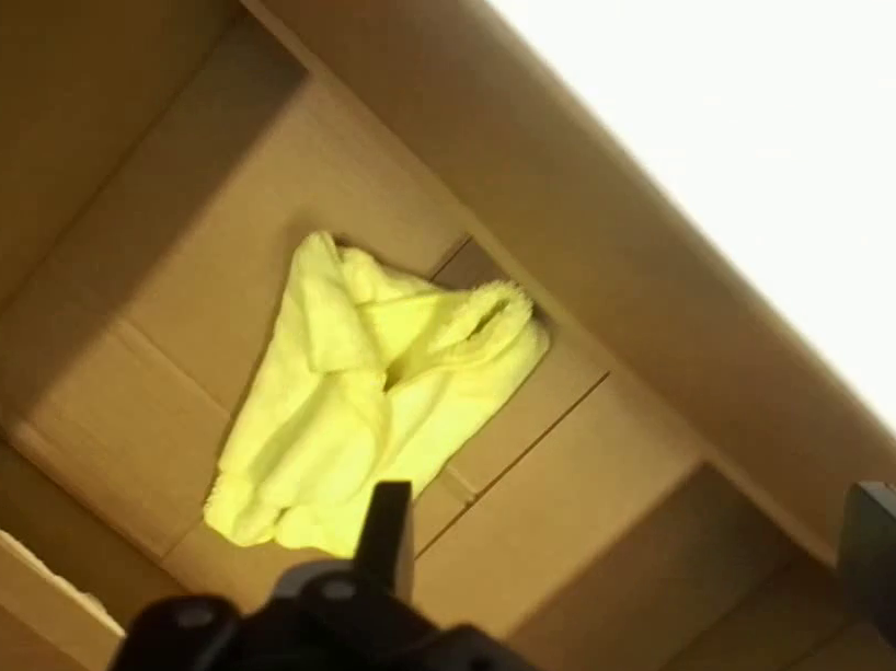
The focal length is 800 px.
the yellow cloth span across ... 12.0 centimetres
